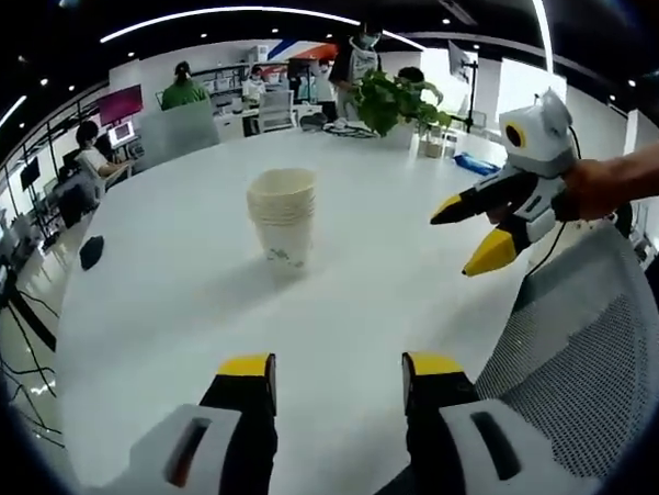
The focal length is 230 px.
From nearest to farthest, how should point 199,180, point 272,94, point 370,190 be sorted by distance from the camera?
point 370,190 → point 199,180 → point 272,94

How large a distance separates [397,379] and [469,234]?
294mm

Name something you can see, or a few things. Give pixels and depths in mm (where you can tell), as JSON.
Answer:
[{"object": "grey mesh chair", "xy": [595, 357]}, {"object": "potted plant", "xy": [392, 97], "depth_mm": 617}, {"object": "white round table", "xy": [179, 302], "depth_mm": 243}]

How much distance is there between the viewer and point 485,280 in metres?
0.270

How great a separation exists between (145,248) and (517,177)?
0.559 meters

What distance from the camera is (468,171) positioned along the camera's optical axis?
63.4 centimetres

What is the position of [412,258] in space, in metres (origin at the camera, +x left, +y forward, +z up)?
(-0.116, 0.310, -0.015)

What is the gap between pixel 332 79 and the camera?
1400 millimetres

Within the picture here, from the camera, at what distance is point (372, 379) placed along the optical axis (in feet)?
0.598

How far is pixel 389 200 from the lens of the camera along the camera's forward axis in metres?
0.443

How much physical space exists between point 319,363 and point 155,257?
12.35 inches

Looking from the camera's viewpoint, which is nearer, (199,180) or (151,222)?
(151,222)

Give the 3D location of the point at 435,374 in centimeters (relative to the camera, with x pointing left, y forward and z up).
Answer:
(-4.3, 7.7, -5.2)

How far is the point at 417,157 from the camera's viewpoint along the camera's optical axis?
0.700 meters

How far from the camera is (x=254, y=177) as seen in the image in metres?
0.541

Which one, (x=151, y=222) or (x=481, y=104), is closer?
(x=151, y=222)

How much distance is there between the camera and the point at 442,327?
22.0 cm

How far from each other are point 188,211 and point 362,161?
47.5 centimetres
